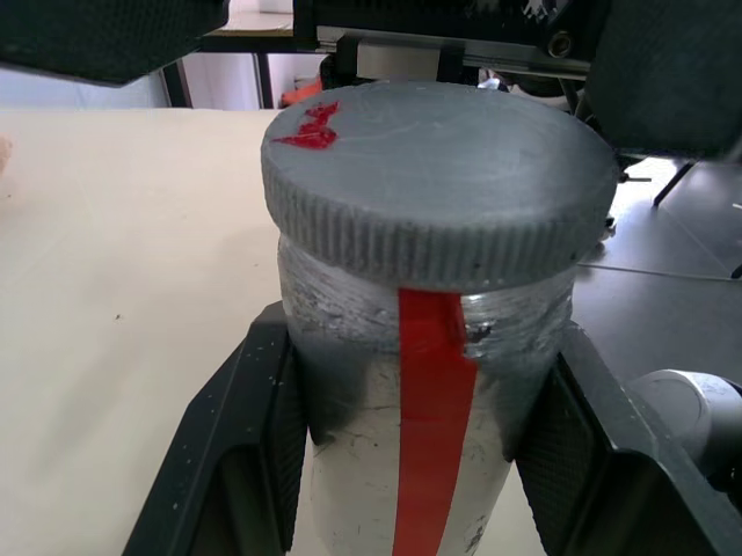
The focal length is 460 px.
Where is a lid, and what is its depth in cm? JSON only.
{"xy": [436, 180], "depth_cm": 5.7}
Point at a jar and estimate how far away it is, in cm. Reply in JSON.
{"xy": [429, 382], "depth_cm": 6.1}
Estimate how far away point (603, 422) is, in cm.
6.0
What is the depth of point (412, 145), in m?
0.06
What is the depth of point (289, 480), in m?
0.07
